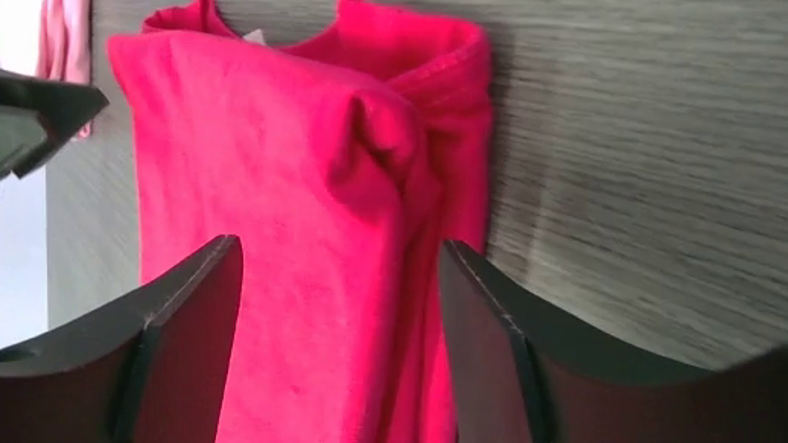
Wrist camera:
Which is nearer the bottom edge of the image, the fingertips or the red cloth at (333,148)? the fingertips
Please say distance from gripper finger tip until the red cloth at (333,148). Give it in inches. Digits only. 1.0
